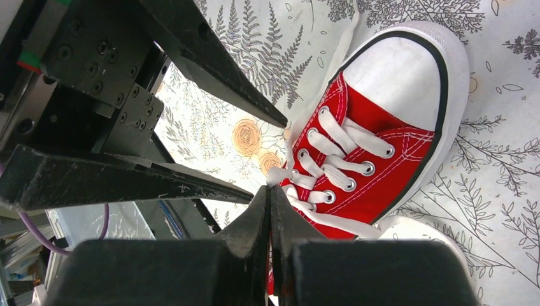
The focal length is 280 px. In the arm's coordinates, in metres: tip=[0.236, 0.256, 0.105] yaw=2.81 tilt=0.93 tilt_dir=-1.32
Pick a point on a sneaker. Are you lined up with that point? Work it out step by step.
Sneaker: pixel (370, 146)
Going straight down, the gripper lands at: (313, 174)
Gap right in the image ≈ 0.035 m
Gap up in the image ≈ 0.021 m
Image right, in the arm's axes = (cos(yaw), sin(yaw)) = (cos(2.81), sin(2.81)) = (-0.946, 0.326)
Image up, in the arm's axes = (-sin(yaw), cos(yaw)) = (-0.326, -0.946)
Move = gap right * image right + gap up * image up = 0.035 * (-0.946, 0.326) + 0.021 * (-0.326, -0.946) = (-0.040, -0.008) m
Goal = tip + move = (0.236, 0.256) + (-0.040, -0.008) = (0.196, 0.248) m
Distance to move = sqrt((-0.040)^2 + (-0.008)^2) = 0.041 m
Lined up (within 0.02 m)? 0.041 >= 0.02, so no
